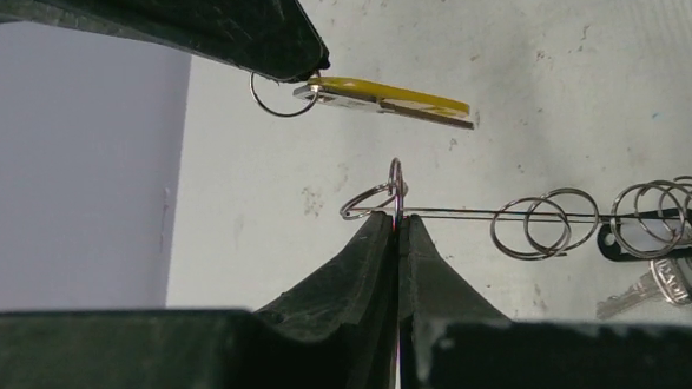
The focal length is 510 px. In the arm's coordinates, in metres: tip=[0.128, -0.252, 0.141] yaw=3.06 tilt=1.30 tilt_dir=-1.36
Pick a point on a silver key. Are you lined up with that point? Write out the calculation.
Silver key: pixel (663, 283)
Going straight down, the gripper lands at: (611, 260)
Offset right in the picture ≈ 0.021 m
Offset up in the picture ≈ -0.011 m
Picture right, in the arm's axes = (cos(yaw), sin(yaw)) = (cos(3.06), sin(3.06)) = (-0.997, 0.082)
Picture up, in the arm's axes = (-sin(yaw), cos(yaw)) = (-0.082, -0.997)
Move = offset right × picture right + offset up × picture up = 0.021 × (-0.997, 0.082) + (-0.011) × (-0.082, -0.997) = (-0.020, 0.013) m
Target = tip + move = (0.128, -0.252) + (-0.020, 0.013) = (0.108, -0.239) m
Distance to move = √((-0.020)² + 0.013²) = 0.024 m
Lined up (within 0.02 m)? 0.024 ≥ 0.02, so no
